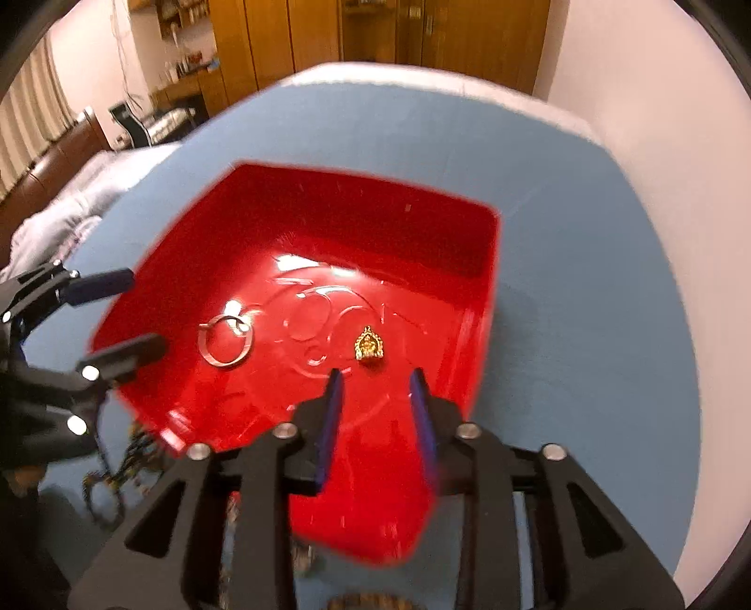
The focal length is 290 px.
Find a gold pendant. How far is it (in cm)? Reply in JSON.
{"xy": [369, 346], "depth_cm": 19.8}
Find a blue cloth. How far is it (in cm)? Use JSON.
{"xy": [590, 369], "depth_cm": 19.3}
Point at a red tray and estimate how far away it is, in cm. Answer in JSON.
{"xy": [322, 257], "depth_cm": 24.9}
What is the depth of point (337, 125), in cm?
40.6
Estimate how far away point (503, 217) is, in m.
0.286
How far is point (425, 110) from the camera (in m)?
0.460
